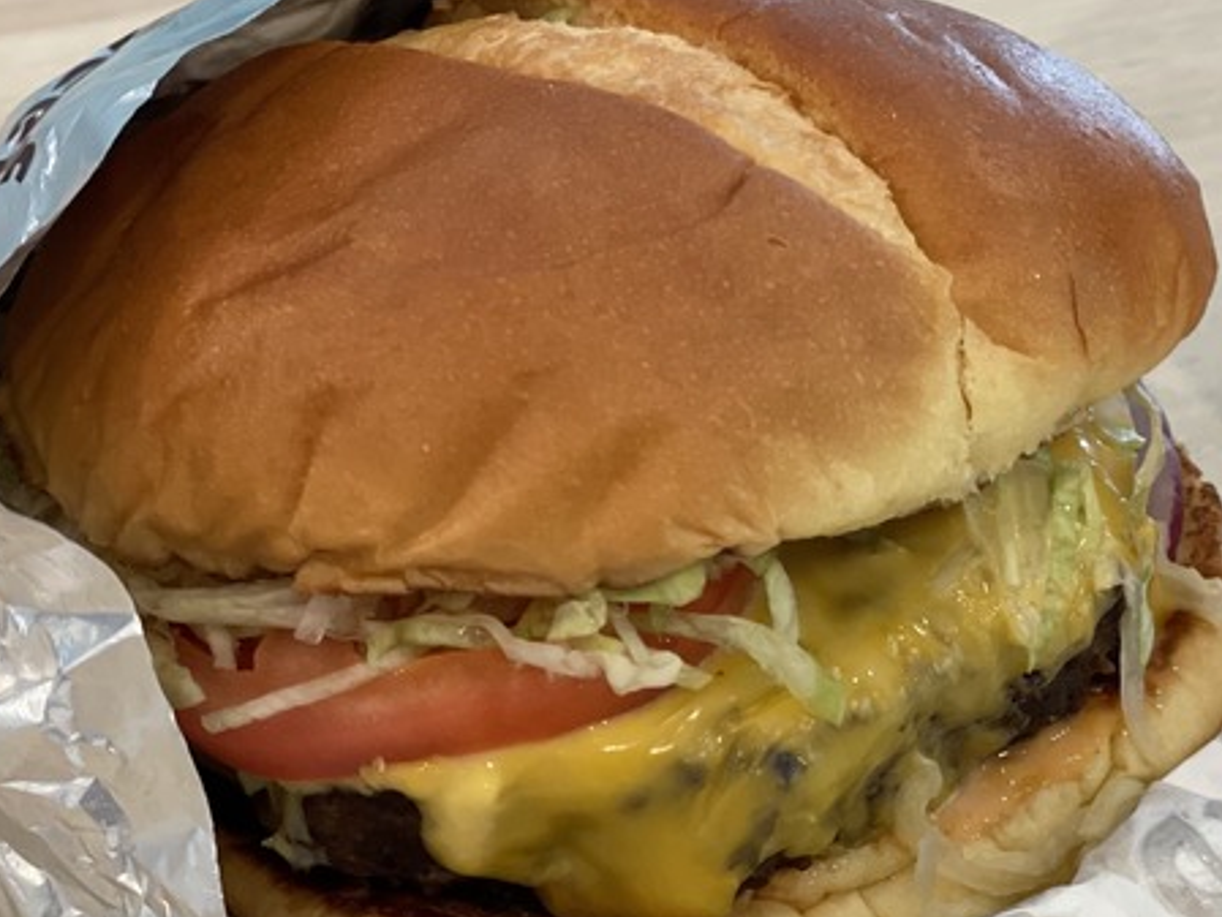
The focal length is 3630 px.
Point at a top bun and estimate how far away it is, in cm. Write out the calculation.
Location: (594, 287)
Edges: (6, 368), (1198, 197)
Size in the image = sqrt((1198 - 6)^2 + (368 - 197)^2) = 1204 px
True size: about 10.9 cm
Distance = focal length * true size / size in the image = 3630 * 10.9 / 1204 = 32.9 cm
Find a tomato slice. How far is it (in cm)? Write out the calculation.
Location: (404, 703)
Edges: (180, 725), (708, 648)
Size in the image = sqrt((708 - 180)^2 + (725 - 648)^2) = 534 px
True size: about 4.8 cm
Distance = focal length * true size / size in the image = 3630 * 4.8 / 534 = 32.6 cm
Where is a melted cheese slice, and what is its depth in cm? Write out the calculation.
Location: (766, 746)
Edges: (461, 872), (1141, 512)
Size in the image = sqrt((1141 - 461)^2 + (872 - 512)^2) = 769 px
True size: about 7.1 cm
Distance = focal length * true size / size in the image = 3630 * 7.1 / 769 = 33.5 cm
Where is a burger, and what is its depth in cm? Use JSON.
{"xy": [635, 488], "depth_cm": 31.7}
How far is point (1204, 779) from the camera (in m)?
0.355
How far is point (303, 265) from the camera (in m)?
0.327
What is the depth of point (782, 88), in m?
0.346
